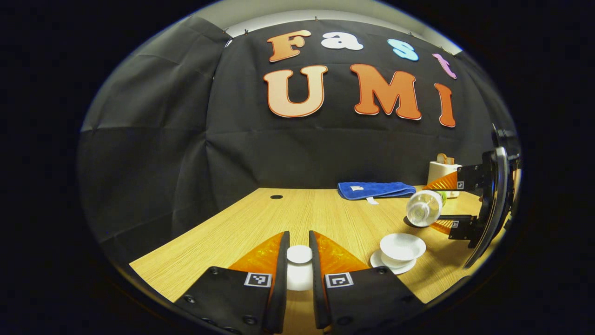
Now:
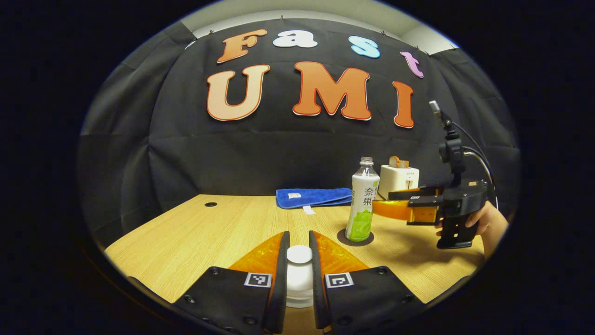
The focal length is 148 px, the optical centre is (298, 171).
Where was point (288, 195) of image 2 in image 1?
[351, 188]
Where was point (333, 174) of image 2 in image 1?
[389, 169]
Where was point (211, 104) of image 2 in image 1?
[272, 102]
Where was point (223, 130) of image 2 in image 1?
[287, 127]
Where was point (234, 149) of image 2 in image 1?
[299, 144]
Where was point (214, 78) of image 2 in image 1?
[272, 76]
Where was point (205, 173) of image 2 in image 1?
[267, 167]
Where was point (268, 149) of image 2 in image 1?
[333, 144]
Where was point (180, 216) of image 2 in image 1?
[248, 208]
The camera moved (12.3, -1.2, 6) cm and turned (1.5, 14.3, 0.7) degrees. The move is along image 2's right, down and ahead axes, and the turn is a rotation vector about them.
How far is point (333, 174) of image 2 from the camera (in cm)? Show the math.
In image 1: (389, 169)
Lens distortion: too large to triangulate
Depth by eye ≈ 67.3 cm
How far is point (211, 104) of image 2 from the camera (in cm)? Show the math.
In image 1: (272, 102)
Lens distortion: too large to triangulate
Depth by eye ≈ 55.7 cm
